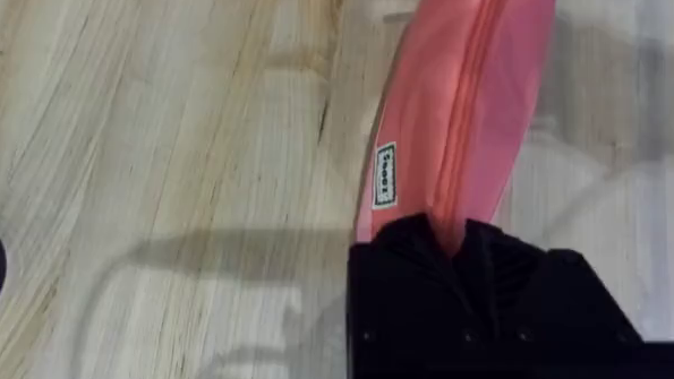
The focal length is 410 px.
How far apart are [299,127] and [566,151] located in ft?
0.628

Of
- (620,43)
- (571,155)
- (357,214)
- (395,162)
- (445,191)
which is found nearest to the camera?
(445,191)

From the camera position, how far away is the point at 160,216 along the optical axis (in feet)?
0.851

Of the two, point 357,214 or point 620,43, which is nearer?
point 357,214

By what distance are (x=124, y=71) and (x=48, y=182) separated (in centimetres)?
8.6

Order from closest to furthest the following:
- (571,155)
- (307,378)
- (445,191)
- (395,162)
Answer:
(445,191) → (395,162) → (307,378) → (571,155)

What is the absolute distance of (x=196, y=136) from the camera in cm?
27.3

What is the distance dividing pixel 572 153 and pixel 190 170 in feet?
0.871

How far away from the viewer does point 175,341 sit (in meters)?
0.244

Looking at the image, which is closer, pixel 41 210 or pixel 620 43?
pixel 41 210

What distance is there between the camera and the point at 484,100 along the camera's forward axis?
0.188 metres

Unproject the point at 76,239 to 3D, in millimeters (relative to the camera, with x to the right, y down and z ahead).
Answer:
(-159, 30, 252)

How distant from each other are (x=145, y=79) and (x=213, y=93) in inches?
1.80

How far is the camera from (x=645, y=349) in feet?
0.333

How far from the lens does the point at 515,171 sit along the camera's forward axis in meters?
0.288

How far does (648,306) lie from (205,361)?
290mm

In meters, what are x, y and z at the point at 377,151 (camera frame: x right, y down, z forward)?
(0.022, -0.021, 0.221)

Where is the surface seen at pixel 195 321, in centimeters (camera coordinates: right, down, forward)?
(-8.5, 8.0, 24.7)

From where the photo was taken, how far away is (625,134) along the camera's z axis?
0.995 ft

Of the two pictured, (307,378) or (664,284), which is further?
(664,284)

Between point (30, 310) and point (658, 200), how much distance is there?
41.7 cm

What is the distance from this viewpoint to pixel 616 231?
28.5 cm

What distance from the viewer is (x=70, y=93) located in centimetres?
27.2
